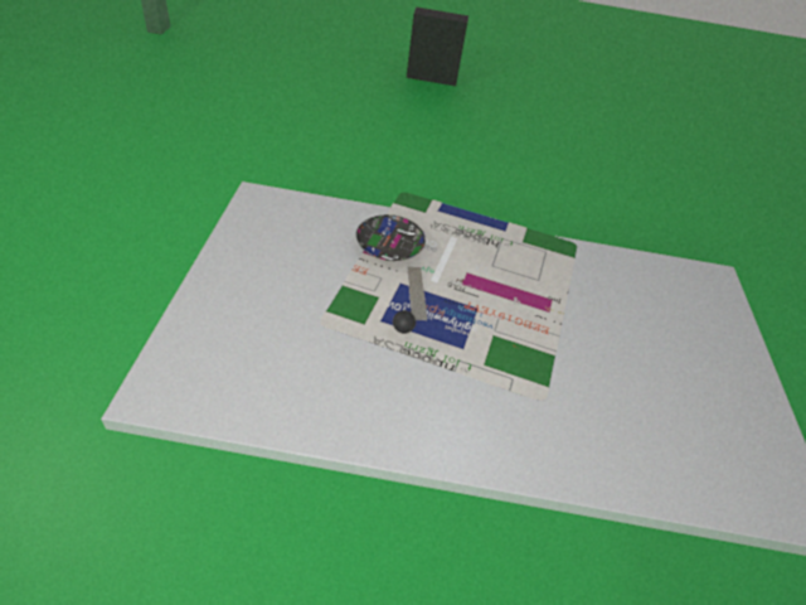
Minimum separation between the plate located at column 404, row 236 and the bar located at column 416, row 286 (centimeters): 1.3 cm
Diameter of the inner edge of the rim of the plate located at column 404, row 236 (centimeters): 13.4 cm
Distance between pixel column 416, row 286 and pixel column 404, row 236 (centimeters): 14.4 cm
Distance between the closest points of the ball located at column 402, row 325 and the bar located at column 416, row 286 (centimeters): 1.3 cm
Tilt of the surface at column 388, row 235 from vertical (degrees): 90 degrees
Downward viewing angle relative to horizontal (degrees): 46 degrees
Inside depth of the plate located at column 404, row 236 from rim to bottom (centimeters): 1.6 cm
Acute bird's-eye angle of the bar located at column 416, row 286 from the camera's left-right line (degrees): 87 degrees
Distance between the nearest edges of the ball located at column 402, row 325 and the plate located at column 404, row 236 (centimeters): 13.5 cm
